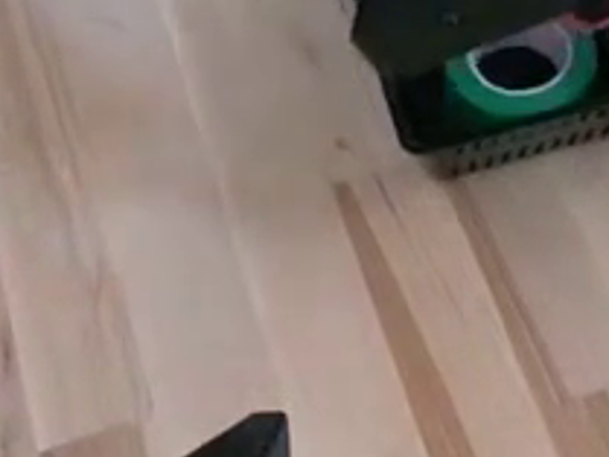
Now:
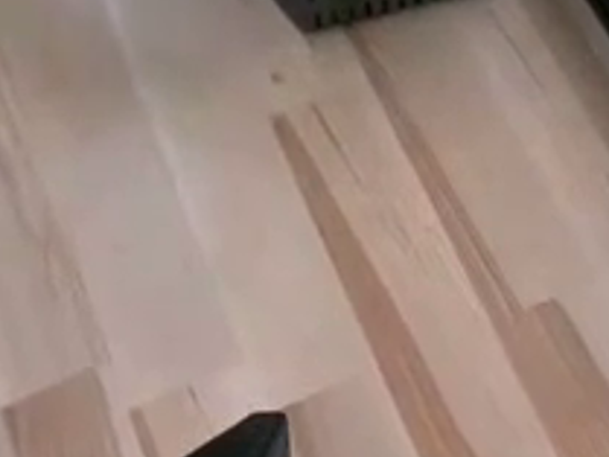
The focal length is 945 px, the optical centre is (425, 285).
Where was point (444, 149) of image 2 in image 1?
[501, 229]
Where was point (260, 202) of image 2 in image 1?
[315, 266]
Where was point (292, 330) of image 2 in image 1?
[339, 397]
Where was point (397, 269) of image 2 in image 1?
[448, 345]
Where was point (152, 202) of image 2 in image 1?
[208, 256]
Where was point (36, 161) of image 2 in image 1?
[94, 205]
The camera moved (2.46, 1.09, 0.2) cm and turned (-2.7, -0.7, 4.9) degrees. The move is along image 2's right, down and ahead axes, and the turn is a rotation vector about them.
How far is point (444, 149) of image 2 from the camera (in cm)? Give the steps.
In image 1: (501, 229)
Lens distortion: small
Without the rotation = (501, 229) rotated by (2.7, 0.7, -4.9) degrees = (506, 177)
Parallax in x = 506 - 444 = 62 px
Pixels from centre = 506 - 425 = 81 px
Depth = (focal length * move right - pixels from centre * move ahead) / parallax = (945 * 2.46 - 81 * 0.2) / 62 = (2324.7 - 16.2) / 62 = 2308.5 / 62 = 37.2 cm
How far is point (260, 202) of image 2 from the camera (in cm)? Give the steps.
In image 1: (315, 266)
Lens distortion: small
Without the rotation = (315, 266) rotated by (2.7, 0.7, -4.9) degrees = (323, 230)
Parallax in x = 323 - 260 = 63 px
Pixels from centre = 323 - 425 = -102 px
Depth = (focal length * move right - pixels from centre * move ahead) / parallax = (945 * 2.46 - (-102) * 0.2) / 63 = (2324.7 - (-20.4)) / 63 = 2345.1 / 63 = 37.2 cm
